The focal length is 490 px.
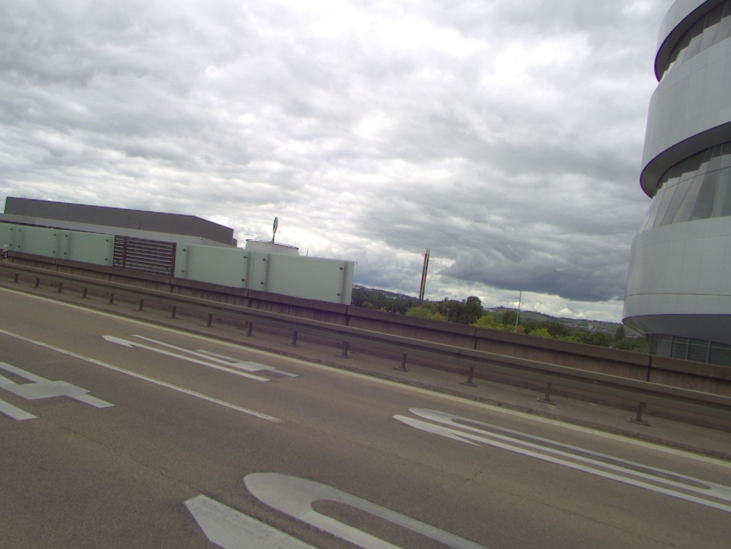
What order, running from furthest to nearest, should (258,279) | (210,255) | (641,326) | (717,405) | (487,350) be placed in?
(641,326), (210,255), (258,279), (487,350), (717,405)

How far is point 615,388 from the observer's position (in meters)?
7.85

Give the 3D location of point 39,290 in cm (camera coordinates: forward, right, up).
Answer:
(1539, -1080, -48)

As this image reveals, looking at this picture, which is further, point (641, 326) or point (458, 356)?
point (641, 326)

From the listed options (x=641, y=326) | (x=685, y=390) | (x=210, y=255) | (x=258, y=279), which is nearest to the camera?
(x=685, y=390)

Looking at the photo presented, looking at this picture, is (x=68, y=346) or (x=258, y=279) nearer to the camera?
(x=68, y=346)

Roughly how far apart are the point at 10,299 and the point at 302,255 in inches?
315

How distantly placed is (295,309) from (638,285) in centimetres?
4480

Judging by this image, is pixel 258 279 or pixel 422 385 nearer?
pixel 422 385

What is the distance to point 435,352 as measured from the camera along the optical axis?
30.3 ft

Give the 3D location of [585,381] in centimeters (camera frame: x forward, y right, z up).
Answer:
(808, 349, -164)

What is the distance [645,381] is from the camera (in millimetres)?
8824

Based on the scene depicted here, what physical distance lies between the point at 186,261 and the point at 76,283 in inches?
139

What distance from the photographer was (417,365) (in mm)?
10615

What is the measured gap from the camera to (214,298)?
528 inches

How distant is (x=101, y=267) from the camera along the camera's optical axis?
51.2ft

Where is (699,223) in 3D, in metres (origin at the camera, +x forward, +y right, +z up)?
(41.27, 26.50, 3.91)

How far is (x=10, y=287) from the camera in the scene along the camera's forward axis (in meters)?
14.9

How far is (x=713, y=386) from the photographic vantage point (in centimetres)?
842

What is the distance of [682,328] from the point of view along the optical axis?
1685 inches

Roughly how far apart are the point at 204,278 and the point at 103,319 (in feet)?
10.1

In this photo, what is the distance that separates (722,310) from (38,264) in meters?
44.0

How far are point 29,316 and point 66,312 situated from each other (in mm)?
1440
